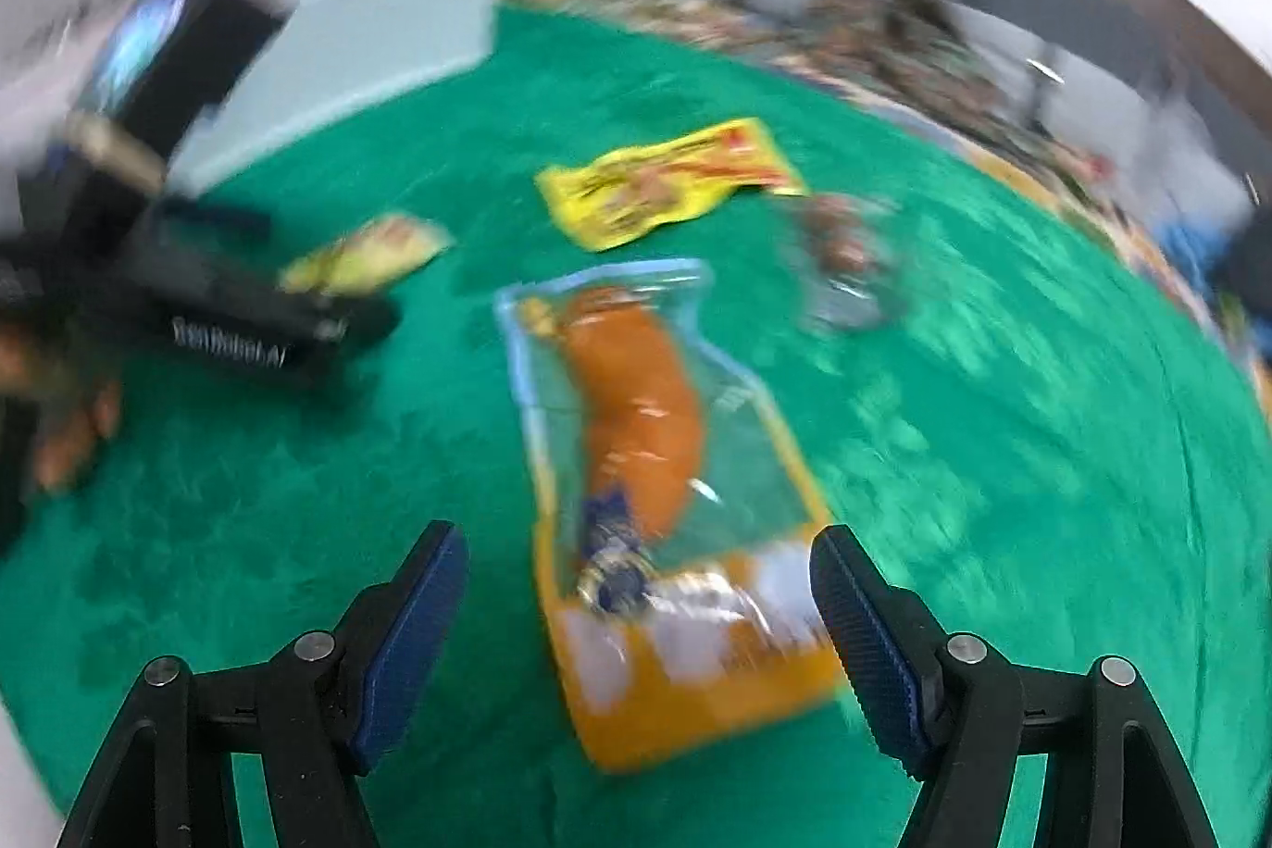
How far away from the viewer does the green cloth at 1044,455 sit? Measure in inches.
Approximately 8.5 inches.
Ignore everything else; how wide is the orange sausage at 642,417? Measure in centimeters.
Approximately 3.8 centimeters.
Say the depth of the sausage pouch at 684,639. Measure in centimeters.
Approximately 14.7 centimeters.
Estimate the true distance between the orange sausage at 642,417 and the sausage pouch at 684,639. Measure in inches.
Approximately 2.8 inches.
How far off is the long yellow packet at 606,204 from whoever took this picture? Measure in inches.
Approximately 11.1 inches.
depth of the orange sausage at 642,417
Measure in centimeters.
Approximately 18.1 centimeters.
